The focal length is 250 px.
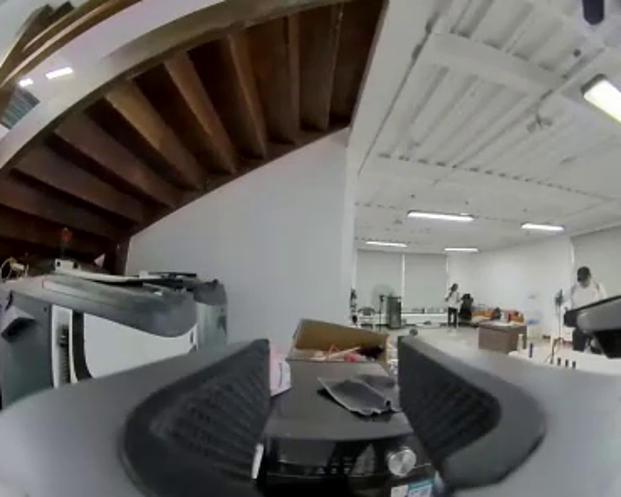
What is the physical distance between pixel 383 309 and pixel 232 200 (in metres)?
3.909

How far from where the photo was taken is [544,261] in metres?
4.020

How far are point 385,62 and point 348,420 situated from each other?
1.591m

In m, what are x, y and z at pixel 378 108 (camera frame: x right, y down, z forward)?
(0.470, -0.985, 1.564)

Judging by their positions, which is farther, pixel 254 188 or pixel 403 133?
pixel 403 133

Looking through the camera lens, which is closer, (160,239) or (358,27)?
(358,27)

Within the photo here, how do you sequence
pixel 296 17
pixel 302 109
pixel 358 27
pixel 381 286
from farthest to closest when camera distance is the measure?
pixel 381 286, pixel 302 109, pixel 358 27, pixel 296 17

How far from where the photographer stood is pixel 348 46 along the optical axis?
47.57 inches

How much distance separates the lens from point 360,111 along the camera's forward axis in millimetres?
1612

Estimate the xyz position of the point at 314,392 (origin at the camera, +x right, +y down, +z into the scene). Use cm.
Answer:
(0.7, 42.3, 70.3)

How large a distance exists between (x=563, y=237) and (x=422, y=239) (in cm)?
299.9

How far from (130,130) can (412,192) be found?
3.344 meters

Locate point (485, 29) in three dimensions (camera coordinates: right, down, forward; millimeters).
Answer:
(1034, -1295, 959)

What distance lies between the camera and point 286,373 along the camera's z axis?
71.2 centimetres

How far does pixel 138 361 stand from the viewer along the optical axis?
2.077 feet

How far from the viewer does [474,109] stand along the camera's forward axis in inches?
66.05

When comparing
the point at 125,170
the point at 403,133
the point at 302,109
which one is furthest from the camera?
the point at 403,133

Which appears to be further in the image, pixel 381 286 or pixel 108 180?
pixel 381 286

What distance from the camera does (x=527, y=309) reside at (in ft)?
13.735

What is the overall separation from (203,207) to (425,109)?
200.8 centimetres

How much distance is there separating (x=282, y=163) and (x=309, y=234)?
0.616 m

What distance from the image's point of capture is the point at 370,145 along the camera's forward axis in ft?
6.844

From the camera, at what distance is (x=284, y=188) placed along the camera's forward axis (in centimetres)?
196.3
